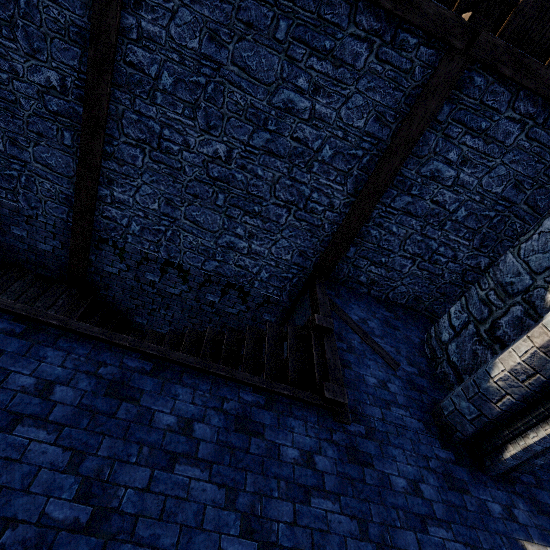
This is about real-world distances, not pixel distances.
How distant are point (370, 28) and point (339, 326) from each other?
16.2 ft

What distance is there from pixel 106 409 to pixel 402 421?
4.11 meters

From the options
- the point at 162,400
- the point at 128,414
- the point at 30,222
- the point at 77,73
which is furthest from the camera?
the point at 30,222

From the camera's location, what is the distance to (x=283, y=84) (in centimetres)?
515

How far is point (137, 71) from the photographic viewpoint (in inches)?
199

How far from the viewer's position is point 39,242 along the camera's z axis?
6.98 m

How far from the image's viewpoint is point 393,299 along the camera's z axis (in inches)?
304

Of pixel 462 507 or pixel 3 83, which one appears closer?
pixel 462 507

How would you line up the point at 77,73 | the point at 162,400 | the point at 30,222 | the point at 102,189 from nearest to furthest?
the point at 162,400, the point at 77,73, the point at 102,189, the point at 30,222

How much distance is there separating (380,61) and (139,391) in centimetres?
584

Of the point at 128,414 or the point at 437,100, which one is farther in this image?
the point at 437,100

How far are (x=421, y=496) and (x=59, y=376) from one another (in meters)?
4.51

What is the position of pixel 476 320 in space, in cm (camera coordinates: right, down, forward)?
(358, 79, 589)

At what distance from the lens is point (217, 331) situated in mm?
6137

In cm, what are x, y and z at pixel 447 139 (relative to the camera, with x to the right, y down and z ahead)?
(303, -240, 563)

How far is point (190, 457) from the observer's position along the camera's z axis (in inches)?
133

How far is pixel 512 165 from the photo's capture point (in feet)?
19.3

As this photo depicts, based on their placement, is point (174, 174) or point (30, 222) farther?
point (30, 222)

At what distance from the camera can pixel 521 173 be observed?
19.6 ft

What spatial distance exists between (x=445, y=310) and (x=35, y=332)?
26.5 ft

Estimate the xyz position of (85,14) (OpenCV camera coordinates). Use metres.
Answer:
(-2.92, -4.01, 4.62)

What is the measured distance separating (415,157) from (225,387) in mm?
5078

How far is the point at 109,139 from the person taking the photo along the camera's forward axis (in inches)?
224
